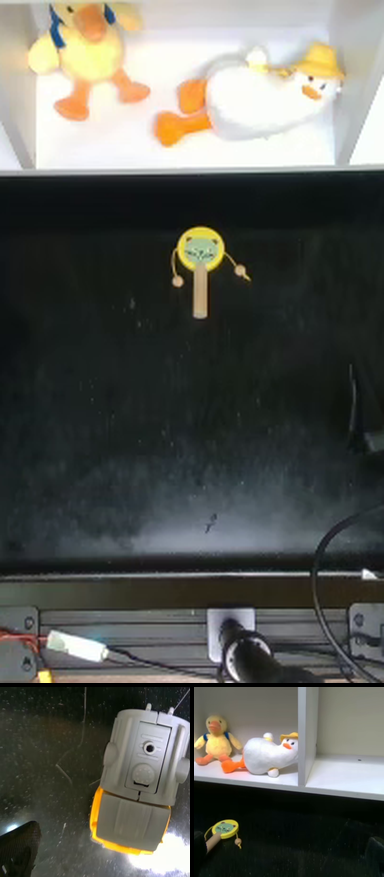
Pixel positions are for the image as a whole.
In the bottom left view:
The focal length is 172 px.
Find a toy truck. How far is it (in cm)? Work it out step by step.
Pixel: (142, 777)
Opposite edges: (103, 769), (176, 787)
Span in pixels = √((176 − 103)² + (787 − 769)²) = 75 px
Actual span ≈ 4.2 cm
Distance from the camera = focal length × actual span ÷ span in pixels = 172 × 4.2 ÷ 75 = 9.6 cm
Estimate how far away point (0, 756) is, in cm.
17.3
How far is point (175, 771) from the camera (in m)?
0.089
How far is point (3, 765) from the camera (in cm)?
17.3
